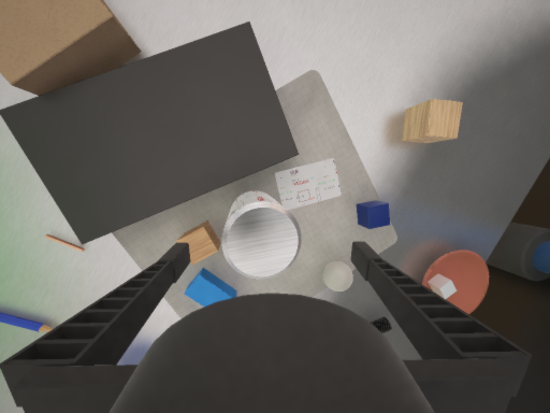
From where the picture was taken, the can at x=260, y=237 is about 6.8 inches away.
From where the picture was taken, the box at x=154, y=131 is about 8.9 inches away.
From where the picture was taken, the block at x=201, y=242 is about 10.0 inches away.
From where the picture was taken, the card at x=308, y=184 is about 11.7 inches away.
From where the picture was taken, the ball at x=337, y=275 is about 11.2 inches away.
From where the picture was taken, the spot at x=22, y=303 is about 10.5 inches away.
